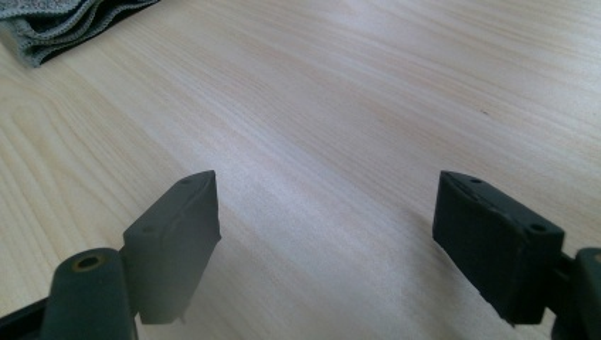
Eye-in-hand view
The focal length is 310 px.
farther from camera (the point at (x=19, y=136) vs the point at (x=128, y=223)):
The point at (x=19, y=136)
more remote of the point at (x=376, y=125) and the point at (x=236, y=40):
The point at (x=236, y=40)
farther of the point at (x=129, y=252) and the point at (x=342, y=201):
The point at (x=342, y=201)
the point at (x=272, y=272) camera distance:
10.7 cm
